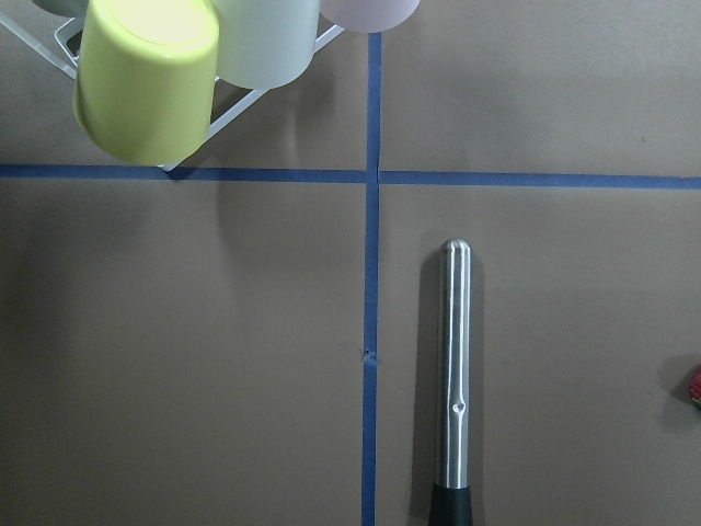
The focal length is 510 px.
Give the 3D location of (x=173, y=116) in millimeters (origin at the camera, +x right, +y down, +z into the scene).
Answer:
(-92, -77, 264)

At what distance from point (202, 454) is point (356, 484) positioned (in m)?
0.114

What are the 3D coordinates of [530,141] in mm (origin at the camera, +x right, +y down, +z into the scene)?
(136, -94, 385)

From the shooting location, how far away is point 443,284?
0.368 metres

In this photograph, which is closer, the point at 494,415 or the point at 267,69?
the point at 267,69

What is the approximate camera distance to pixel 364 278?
378 millimetres

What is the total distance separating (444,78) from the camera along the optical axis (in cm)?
38.6

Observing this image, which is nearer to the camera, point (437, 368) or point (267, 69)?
point (267, 69)

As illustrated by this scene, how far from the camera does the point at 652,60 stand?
389 millimetres

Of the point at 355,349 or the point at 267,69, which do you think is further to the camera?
the point at 355,349

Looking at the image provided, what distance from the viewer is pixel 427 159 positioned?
0.383 meters

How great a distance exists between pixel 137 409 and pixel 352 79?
0.291 metres

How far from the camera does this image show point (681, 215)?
383 mm

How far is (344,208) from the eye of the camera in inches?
14.97

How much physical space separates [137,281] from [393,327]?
0.629 feet

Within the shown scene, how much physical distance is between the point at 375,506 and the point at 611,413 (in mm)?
187

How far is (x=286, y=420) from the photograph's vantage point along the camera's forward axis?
37.1 centimetres

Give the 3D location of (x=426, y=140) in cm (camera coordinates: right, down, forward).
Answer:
(5.7, -9.4, 38.4)

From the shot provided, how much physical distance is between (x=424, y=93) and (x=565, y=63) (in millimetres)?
111

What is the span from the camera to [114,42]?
226mm

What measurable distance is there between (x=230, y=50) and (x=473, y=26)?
0.207m
